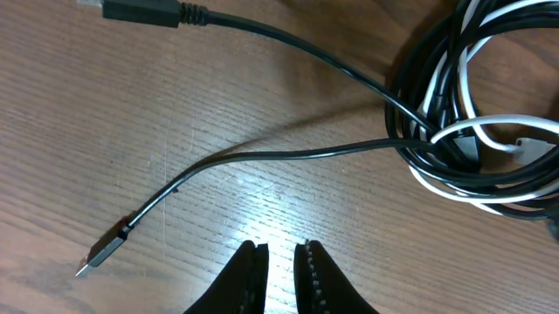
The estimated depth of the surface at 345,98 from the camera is 15.2 cm.
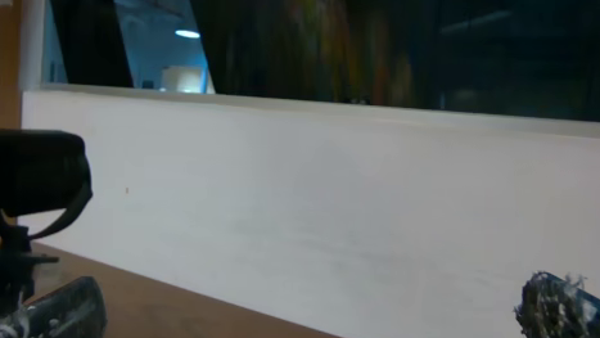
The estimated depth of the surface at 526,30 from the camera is 56.8 cm.
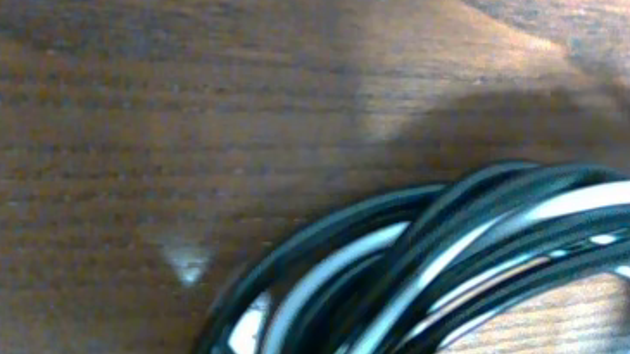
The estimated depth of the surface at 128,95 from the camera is 7.5 cm.
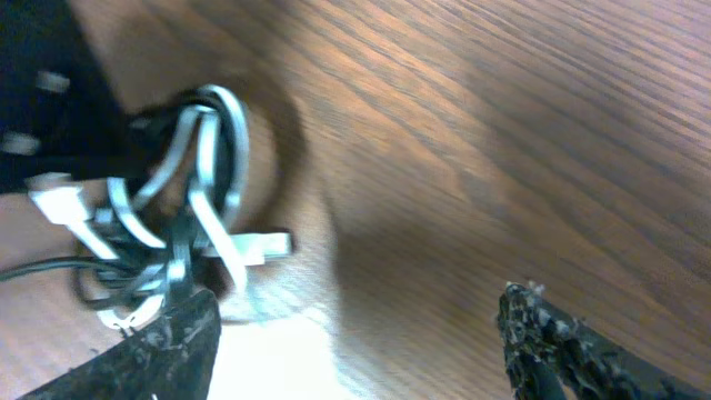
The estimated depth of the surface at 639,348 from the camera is 15.1 cm.
